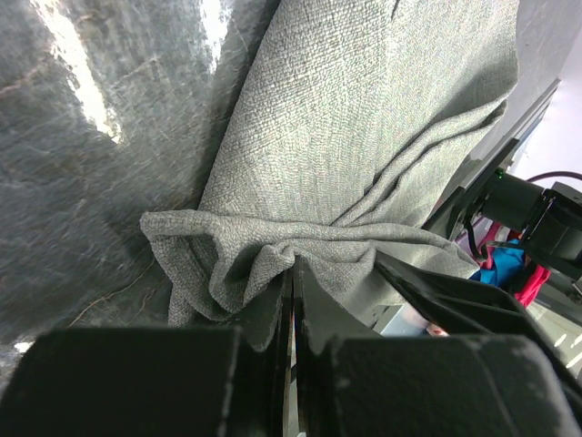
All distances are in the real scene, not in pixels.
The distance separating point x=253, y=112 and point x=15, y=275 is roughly 7 cm.
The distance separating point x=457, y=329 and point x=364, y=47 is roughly 13 cm.
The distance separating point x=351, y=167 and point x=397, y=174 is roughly 6 cm.
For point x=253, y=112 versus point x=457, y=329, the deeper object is point x=457, y=329.
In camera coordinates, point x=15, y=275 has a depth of 8 cm.
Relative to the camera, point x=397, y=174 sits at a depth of 21 cm.
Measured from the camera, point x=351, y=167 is 16 cm away.
